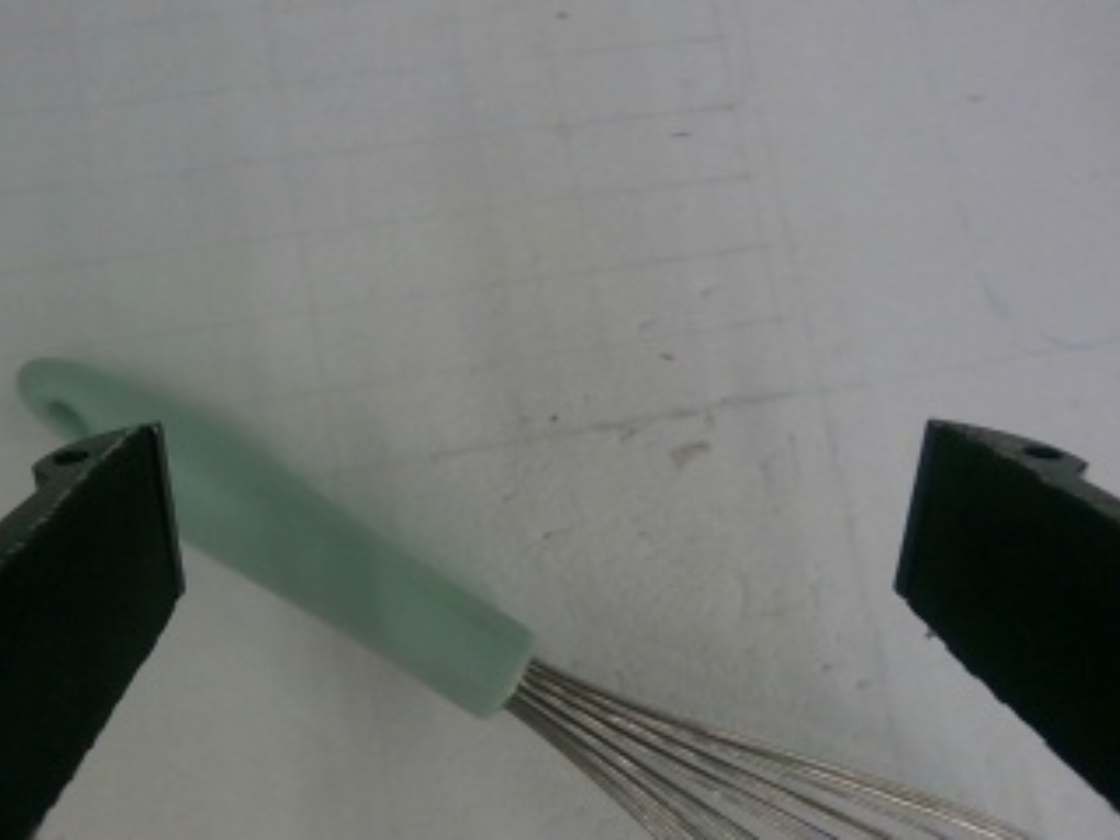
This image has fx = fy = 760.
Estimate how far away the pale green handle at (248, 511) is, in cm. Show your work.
True size ≈ 13.0 cm
Opposite edges: (33, 365), (511, 689)
Apparent size = sqrt((511 - 33)^2 + (689 - 365)^2) = 577 px
Depth = focal length * true size / apparent size = 760 * 13.0 / 577 = 17.1 cm
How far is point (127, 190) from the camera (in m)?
0.181
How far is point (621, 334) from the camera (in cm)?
19.2
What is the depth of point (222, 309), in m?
0.181
